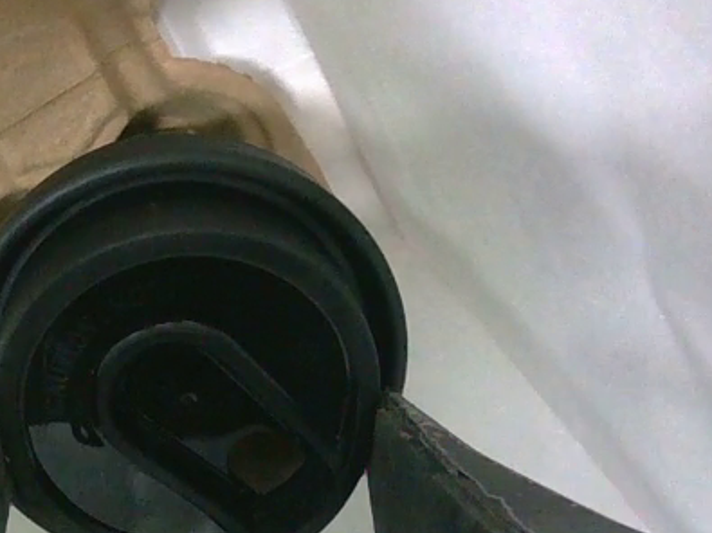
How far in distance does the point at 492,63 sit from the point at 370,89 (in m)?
0.04

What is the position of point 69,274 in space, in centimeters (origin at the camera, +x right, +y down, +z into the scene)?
(-4.6, 0.1, 11.9)

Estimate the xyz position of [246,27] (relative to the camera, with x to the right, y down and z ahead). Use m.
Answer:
(-0.032, -0.068, 0.225)

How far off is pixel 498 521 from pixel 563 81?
0.671 feet

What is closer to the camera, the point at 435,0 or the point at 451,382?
the point at 435,0

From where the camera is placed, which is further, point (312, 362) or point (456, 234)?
point (456, 234)

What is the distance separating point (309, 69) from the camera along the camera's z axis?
9.31 inches

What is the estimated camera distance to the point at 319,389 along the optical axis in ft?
0.47

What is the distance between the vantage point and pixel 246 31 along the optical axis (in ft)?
0.74

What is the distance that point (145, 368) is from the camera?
0.439 feet

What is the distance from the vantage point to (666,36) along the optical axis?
27.4cm

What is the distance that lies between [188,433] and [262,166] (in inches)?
2.01

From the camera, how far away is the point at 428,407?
300 millimetres

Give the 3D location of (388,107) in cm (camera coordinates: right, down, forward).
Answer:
(0.9, -4.9, 25.0)

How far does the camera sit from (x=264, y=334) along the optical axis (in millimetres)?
137

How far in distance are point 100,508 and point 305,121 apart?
0.14 metres

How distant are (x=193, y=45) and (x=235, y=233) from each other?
11.6 centimetres

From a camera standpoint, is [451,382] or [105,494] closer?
[105,494]

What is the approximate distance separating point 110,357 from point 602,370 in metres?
0.24

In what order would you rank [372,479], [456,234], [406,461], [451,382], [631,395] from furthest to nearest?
[631,395] → [451,382] → [456,234] → [372,479] → [406,461]

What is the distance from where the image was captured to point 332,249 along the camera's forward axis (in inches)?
5.54

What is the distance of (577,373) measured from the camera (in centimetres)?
31.7

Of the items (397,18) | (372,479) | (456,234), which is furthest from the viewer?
(456,234)
